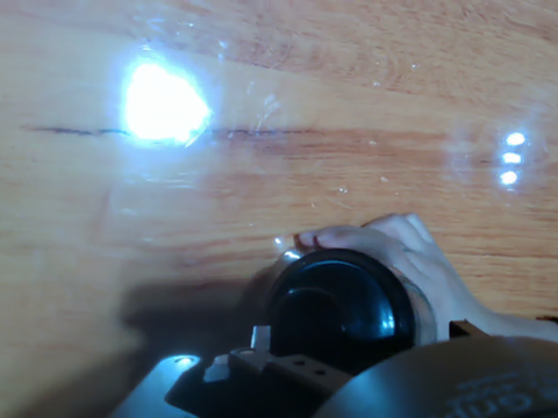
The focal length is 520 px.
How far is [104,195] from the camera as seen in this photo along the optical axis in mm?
301

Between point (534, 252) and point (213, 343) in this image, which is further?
point (534, 252)

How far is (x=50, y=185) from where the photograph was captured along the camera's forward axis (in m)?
0.295

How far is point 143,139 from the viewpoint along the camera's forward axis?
304 mm

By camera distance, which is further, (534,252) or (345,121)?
(534,252)

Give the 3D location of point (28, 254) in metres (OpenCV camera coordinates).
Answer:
(-0.141, 0.026, 0.294)

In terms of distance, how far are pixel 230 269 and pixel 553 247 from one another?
0.223m

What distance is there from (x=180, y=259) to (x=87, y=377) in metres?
0.087

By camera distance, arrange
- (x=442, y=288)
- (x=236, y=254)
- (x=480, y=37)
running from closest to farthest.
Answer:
(x=442, y=288) → (x=236, y=254) → (x=480, y=37)

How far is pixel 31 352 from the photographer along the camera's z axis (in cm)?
29.8

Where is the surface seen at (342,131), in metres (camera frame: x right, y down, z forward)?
(0.040, -0.048, 0.329)

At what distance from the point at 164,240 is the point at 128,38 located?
11.8 cm

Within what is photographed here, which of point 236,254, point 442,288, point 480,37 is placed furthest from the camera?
point 480,37

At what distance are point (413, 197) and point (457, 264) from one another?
5.5 centimetres

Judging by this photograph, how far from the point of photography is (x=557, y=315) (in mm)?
369

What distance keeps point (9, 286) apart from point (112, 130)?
104 mm

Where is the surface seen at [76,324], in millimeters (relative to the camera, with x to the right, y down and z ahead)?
(-117, 67, 302)

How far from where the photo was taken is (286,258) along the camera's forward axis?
0.324 meters

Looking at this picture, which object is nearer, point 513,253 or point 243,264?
point 243,264

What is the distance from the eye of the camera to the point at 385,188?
0.337m

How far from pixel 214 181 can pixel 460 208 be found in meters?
0.163

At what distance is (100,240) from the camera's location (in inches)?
11.89

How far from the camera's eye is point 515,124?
354mm
